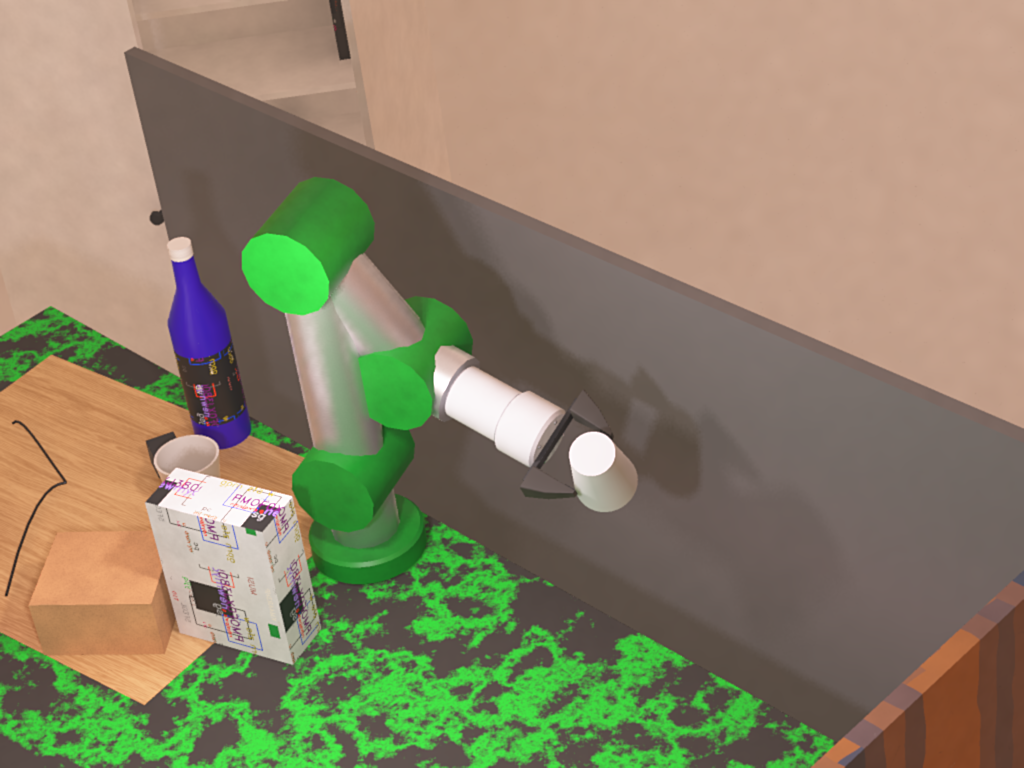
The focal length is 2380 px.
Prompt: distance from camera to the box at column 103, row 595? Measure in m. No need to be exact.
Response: 2.8 m.

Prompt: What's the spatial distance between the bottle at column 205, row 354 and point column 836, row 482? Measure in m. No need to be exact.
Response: 0.8 m.

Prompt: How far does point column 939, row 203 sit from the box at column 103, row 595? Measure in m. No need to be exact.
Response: 2.6 m.

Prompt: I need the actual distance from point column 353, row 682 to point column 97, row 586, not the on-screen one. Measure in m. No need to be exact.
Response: 0.3 m.

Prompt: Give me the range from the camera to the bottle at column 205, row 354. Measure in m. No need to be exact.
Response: 3.0 m.

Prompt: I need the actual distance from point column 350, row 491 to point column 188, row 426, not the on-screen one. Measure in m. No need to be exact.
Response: 0.5 m.

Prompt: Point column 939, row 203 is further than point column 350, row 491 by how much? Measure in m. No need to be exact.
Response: 2.1 m.

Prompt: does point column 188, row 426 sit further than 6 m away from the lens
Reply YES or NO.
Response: NO.

